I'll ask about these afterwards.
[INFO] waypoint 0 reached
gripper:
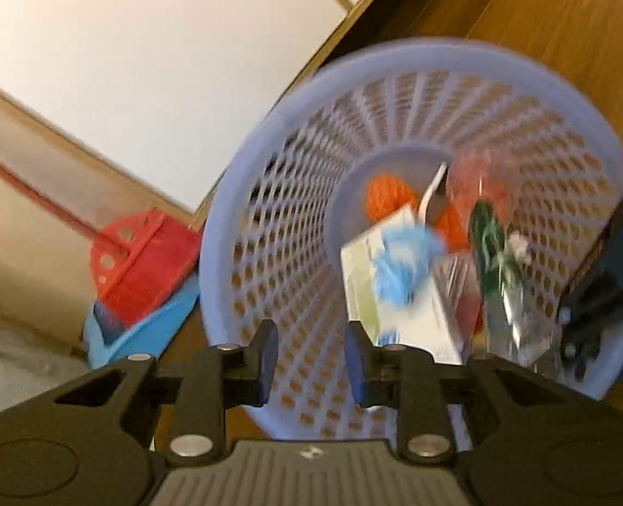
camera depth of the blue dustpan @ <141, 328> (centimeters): 67
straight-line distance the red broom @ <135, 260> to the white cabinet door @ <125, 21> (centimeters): 43
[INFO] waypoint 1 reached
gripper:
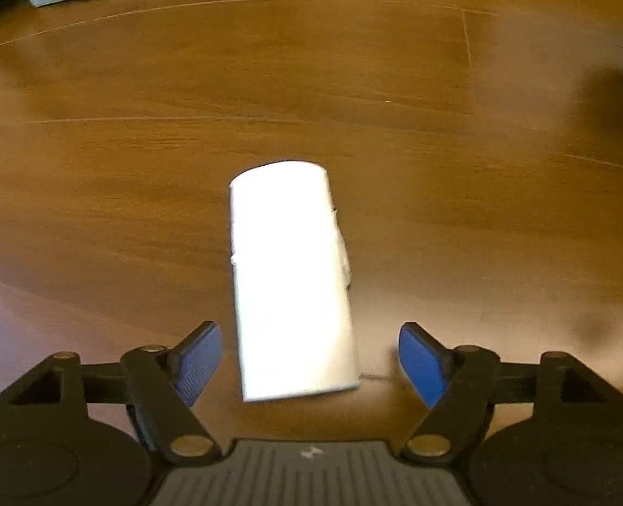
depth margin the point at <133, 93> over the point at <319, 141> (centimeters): 4
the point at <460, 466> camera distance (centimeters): 6
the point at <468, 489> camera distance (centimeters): 6
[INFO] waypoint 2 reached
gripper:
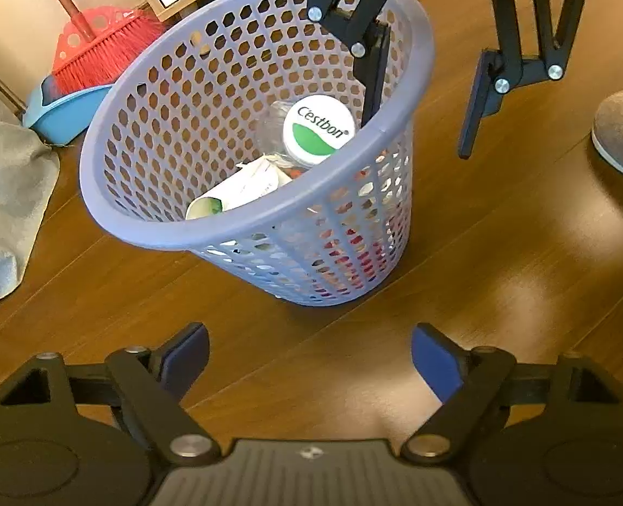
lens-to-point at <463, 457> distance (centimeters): 6
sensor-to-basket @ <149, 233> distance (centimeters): 19
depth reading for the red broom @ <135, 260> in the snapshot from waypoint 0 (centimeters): 71
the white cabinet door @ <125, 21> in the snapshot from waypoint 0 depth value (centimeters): 40
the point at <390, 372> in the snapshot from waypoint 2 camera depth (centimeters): 33
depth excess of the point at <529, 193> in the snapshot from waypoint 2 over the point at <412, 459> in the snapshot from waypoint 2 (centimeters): 29
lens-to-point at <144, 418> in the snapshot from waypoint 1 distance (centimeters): 7
